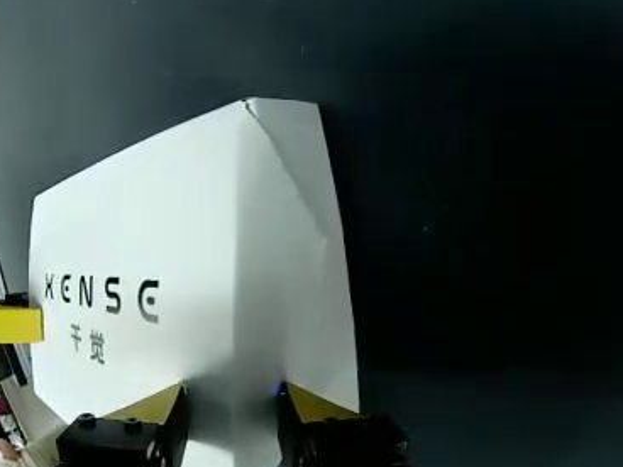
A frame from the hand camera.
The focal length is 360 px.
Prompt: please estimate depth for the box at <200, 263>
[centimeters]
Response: 10.1 cm.

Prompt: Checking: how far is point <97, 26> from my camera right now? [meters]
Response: 0.196 m.

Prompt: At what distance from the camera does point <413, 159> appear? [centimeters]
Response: 12.0 cm.

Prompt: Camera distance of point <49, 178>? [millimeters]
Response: 277 mm.

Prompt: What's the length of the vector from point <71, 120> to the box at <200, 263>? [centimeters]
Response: 23.4 cm.

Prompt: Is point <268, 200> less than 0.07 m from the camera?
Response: No.

